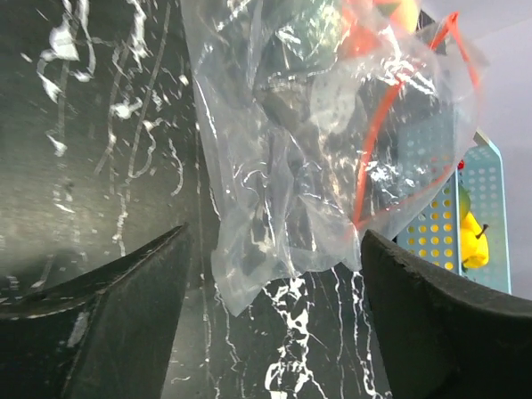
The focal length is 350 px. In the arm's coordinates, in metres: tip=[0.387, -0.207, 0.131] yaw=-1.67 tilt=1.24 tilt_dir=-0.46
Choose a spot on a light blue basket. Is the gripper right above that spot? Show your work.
Light blue basket: pixel (430, 236)
Going straight down, the gripper lands at: (150, 245)
Gap right in the picture ≈ 0.322 m
Gap up in the picture ≈ 0.024 m
Picture right, in the arm's axes = (cos(yaw), sin(yaw)) = (cos(-1.67), sin(-1.67)) = (-0.099, -0.995)
Picture up, in the arm's axes = (-sin(yaw), cos(yaw)) = (0.995, -0.099)
Move = gap right · picture right + gap up · picture up = 0.322 · (-0.099, -0.995) + 0.024 · (0.995, -0.099) = (-0.008, -0.323) m
Target = tip + move = (0.387, -0.207) + (-0.008, -0.323) = (0.379, -0.530) m
Distance to move = √((-0.008)² + (-0.323)²) = 0.323 m
Lined up (within 0.02 m)? 0.323 ≥ 0.02, so no
